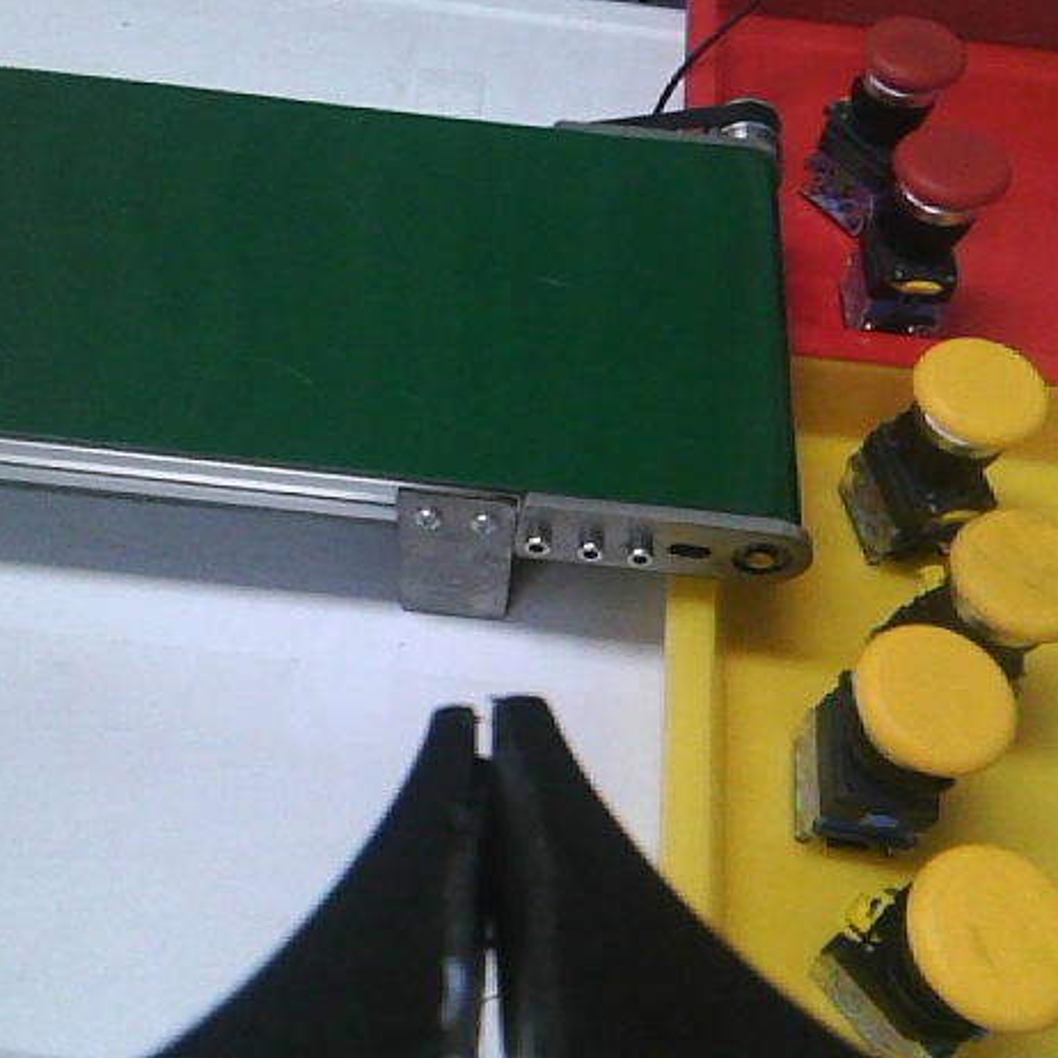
Tell me the width of the round red mushroom-capped button at pixel (953, 170) in the real world. Measure in cm.
Approximately 3.7 cm.

